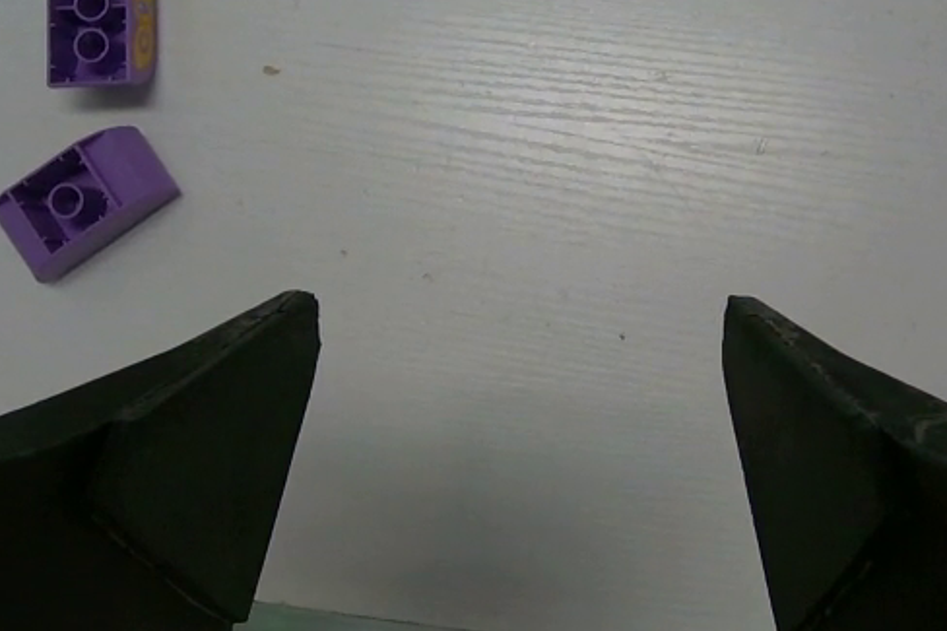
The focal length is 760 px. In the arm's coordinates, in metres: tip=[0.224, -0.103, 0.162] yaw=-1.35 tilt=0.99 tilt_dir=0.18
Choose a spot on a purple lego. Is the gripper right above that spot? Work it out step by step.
Purple lego: at (107, 181)
Spot straight below the gripper: (511, 307)
Gap right in the image ≈ -0.152 m
Gap up in the image ≈ 0.046 m
Image right, in the arm's axes = (cos(yaw), sin(yaw)) = (cos(-1.35), sin(-1.35)) = (0.219, -0.976)
Image up, in the arm's axes = (-sin(yaw), cos(yaw)) = (0.976, 0.219)
Move = gap right · image right + gap up · image up = -0.152 · (0.219, -0.976) + 0.046 · (0.976, 0.219) = (0.012, 0.158) m
Goal = tip + move = (0.224, -0.103) + (0.012, 0.158) = (0.236, 0.055) m
Distance to move = √(0.012² + 0.158²) = 0.158 m
Lined up (within 0.02 m)? 0.158 ≥ 0.02, so no
